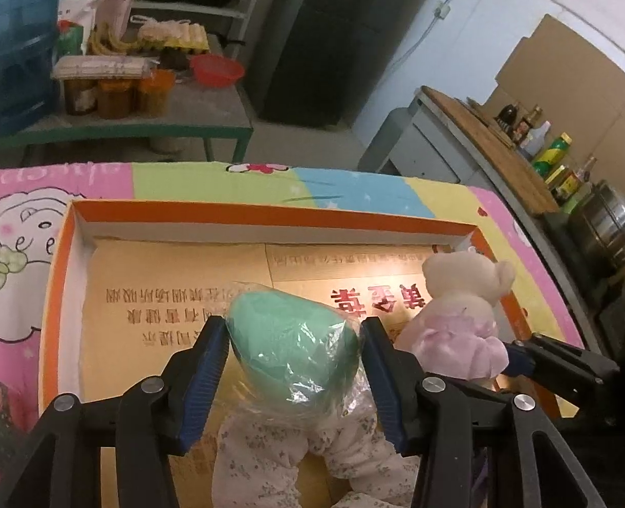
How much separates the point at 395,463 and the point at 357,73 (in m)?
2.039

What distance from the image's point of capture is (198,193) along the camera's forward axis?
199 mm

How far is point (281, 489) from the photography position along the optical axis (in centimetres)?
9.8

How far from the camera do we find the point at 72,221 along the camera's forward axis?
0.119 metres

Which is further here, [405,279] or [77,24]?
[77,24]

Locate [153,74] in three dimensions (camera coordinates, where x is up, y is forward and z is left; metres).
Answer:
(0.422, 0.588, 0.372)

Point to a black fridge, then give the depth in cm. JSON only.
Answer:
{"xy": [340, 9], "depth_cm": 129.9}

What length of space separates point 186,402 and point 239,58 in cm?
212.4

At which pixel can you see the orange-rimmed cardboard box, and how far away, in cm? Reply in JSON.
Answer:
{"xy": [262, 218], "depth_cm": 17.2}

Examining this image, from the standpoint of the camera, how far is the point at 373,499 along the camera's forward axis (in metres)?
0.098

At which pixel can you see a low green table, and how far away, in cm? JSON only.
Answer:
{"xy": [108, 126], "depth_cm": 58.7}

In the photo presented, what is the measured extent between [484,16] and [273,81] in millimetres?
1243

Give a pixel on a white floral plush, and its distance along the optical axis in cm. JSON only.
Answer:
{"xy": [282, 459], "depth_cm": 10.6}

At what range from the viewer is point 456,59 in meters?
1.328

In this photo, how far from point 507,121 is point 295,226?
55.24 inches

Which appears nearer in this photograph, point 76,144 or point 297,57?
point 76,144

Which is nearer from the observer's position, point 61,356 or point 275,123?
point 61,356

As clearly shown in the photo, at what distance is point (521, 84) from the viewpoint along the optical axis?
1046 millimetres

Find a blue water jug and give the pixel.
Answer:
[9,50]

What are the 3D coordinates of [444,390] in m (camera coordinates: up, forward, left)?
(-0.037, 0.075, -0.036)

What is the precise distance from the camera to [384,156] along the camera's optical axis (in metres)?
1.328

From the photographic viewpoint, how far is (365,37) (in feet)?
4.946
